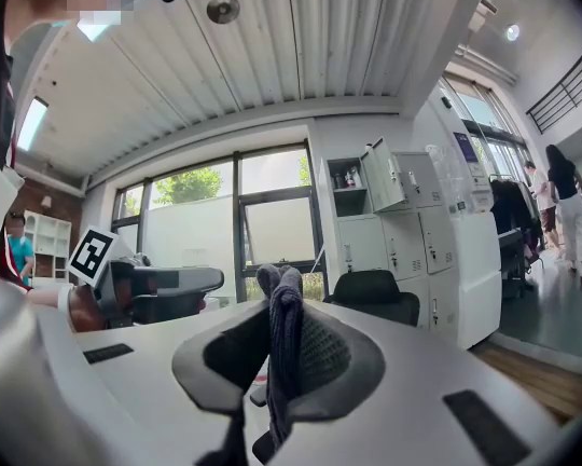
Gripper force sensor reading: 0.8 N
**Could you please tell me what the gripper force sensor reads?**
0.8 N

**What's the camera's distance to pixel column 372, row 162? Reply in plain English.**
The depth is 98.9 cm.

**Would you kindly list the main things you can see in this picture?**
Dark cloth, white table, black chair, lockers, windows, people

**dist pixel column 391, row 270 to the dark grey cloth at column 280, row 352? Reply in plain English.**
I'd say 110.8 cm.

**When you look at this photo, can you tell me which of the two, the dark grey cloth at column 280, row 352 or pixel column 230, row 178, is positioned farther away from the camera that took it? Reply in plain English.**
That would be pixel column 230, row 178.

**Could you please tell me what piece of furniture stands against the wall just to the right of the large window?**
It is a set of light-coloured lockers.

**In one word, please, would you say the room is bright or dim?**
Bright

